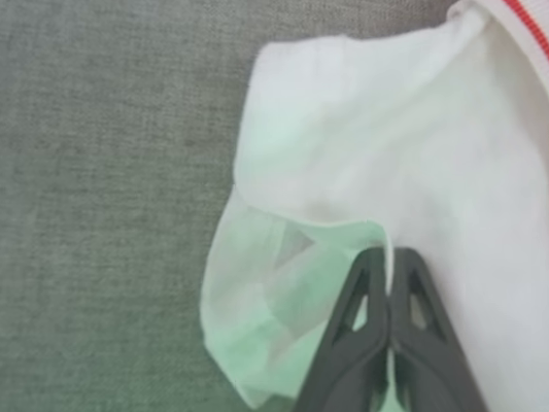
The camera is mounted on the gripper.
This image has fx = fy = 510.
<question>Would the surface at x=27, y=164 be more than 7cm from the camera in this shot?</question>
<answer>yep</answer>
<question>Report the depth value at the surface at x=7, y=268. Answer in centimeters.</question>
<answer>12.7</answer>
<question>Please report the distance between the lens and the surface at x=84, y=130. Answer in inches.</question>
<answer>5.1</answer>
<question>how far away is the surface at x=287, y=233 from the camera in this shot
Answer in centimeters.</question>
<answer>11.2</answer>
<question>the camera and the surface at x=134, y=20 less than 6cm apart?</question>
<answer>nope</answer>
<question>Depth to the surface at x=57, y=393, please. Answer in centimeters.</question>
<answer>12.6</answer>
